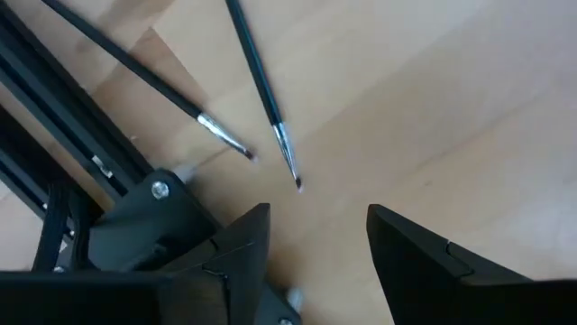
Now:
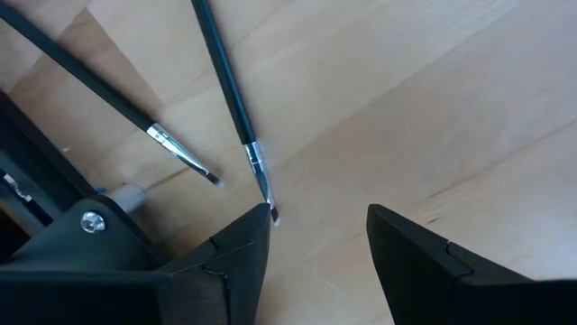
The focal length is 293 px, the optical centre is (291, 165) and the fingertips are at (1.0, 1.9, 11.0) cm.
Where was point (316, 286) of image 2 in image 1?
[333, 246]
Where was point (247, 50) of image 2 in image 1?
[274, 52]
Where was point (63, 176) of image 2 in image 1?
[133, 158]
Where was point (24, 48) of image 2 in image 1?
[105, 59]
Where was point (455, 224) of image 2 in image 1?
[448, 185]
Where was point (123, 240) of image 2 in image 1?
[182, 205]
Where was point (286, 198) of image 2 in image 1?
[307, 169]
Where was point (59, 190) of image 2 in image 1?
[131, 169]
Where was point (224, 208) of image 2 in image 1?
[259, 178]
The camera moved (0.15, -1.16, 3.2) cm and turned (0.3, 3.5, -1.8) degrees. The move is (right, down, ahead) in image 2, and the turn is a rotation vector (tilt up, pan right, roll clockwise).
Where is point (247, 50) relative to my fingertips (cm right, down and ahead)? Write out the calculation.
Match in image 1: (274, 52)
Lens distortion: small
With the camera's turn undone = (274, 52) rotated by (-0.3, -3.5, 1.8) degrees = (260, 52)
Disparity in x = 260 - 247 = 13 px
Pixels from centre = 260 - 291 = -31 px
Depth = (focal length × move right - pixels from centre × move ahead) / disparity = (293 × 0.15 - (-31) × 3.2) / 13 = (43.95 - (-99.2)) / 13 = 143.15 / 13 = 11.0 cm
Right of the camera = (x - centre x) × depth / focal length = (247 - 291) × 11.0 / 293 = -1.7 cm
Down from the camera = (y - centre y) × depth / focal length = (50 - 165) × 11.0 / 293 = -4.3 cm
From the fingertips = (right, down, depth) - fingertips = (-1.7, -4.3, 11.0) - (1.0, 1.9, 11.0) = (-2.7, -6.2, 0.0) cm
Between the fingers? no
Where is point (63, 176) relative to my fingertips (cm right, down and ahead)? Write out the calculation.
Match in image 1: (133, 158)
Lens distortion: small
With the camera's turn undone = (133, 158) rotated by (-0.3, -3.5, 1.8) degrees = (109, 154)
Disparity in x = 109 - 63 = 46 px
Pixels from centre = 109 - 291 = -182 px
Depth = (focal length × move right - pixels from centre × move ahead) / disparity = (293 × 0.15 - (-182) × 3.2) / 46 = (43.95 - (-582.4)) / 46 = 626.35 / 46 = 13.6 cm
Right of the camera = (x - centre x) × depth / focal length = (63 - 291) × 13.6 / 293 = -10.6 cm
Down from the camera = (y - centre y) × depth / focal length = (176 - 165) × 13.6 / 293 = 0.5 cm
From the fingertips = (right, down, depth) - fingertips = (-10.6, 0.5, 13.6) - (1.0, 1.9, 11.0) = (-11.6, -1.4, 2.6) cm
Between the fingers? no
